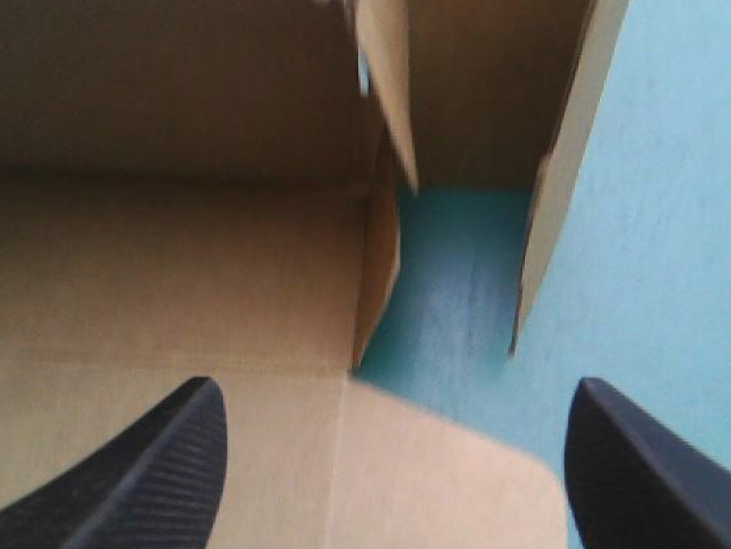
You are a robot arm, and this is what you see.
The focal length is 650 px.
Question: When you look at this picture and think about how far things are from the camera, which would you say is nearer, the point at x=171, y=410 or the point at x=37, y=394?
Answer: the point at x=171, y=410

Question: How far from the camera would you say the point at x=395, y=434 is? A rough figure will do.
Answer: 292 mm

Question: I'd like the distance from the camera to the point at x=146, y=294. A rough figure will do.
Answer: 324 mm

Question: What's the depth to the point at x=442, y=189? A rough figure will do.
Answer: 343 mm

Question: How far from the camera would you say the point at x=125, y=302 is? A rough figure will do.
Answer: 323 mm

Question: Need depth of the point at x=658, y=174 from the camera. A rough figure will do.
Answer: 339 mm

